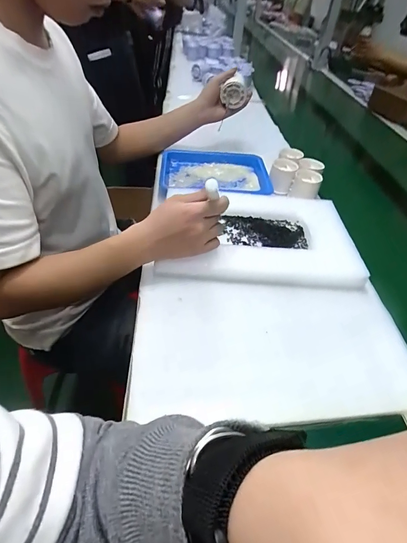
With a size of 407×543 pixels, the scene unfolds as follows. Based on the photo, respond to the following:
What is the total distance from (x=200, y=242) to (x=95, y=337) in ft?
1.077

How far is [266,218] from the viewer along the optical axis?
1.897 feet

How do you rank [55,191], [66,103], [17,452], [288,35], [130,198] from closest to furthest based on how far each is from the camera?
1. [17,452]
2. [55,191]
3. [66,103]
4. [130,198]
5. [288,35]

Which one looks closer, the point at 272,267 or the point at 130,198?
the point at 272,267

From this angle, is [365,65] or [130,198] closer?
[130,198]

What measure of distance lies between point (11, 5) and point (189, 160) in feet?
1.231

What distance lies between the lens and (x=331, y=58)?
1.562m

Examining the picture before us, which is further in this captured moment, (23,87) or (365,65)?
(365,65)

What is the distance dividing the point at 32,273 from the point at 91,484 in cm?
29.6

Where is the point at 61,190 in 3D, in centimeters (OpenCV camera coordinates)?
(-20.5, -11.7, 47.8)

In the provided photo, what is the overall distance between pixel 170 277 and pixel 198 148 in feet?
1.440

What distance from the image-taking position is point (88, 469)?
0.215 metres

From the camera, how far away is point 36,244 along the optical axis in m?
0.430

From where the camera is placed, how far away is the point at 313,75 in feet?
5.081

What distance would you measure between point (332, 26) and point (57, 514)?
5.892 feet

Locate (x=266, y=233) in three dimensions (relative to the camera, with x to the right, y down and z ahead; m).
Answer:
(0.103, -0.063, 0.545)

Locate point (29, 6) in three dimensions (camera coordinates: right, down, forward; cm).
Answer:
(-23.6, -36.0, 45.0)

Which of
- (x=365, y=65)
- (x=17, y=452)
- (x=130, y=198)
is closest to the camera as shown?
(x=17, y=452)

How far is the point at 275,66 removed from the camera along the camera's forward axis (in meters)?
2.463

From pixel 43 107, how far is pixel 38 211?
16.2 centimetres

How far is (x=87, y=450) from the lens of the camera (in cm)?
22.3

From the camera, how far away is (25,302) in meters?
0.455

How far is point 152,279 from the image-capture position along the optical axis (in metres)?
0.465
